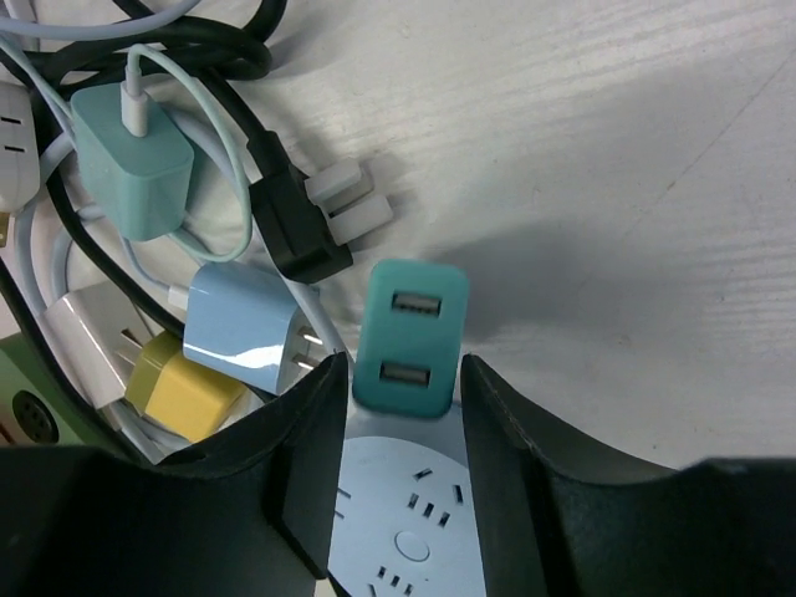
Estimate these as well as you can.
1. To stop the teal USB charger plug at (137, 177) from being pushed sideways into the white power strip at (404, 535), which side of the teal USB charger plug should a stopper go on, left or right, as the camera sees it?
A. right
B. left
A.
2. On the horizontal interval spanning the centers of the white power strip at (404, 535) and the teal USB charger plug, which end, left or right, is the white power strip at (404, 535) at?
A. left
B. right
B.
3. Trimming the picture strip by strip from its top, does the white power strip at (404, 535) survive longer than the green power strip at (37, 416)?
A. no
B. yes
B.
4. A robot reported the teal USB charger plug as the more distant object compared with the green power strip at (37, 416). Was that report accurate?
A. yes
B. no
B.
5. For someone standing in front of the camera and facing it, is the green power strip at (37, 416) to their left or right?
A. right
B. left
A.
6. If this photo were rotated 90 degrees clockwise, would the green power strip at (37, 416) end up nearer the top or bottom?
A. top
B. bottom
A.
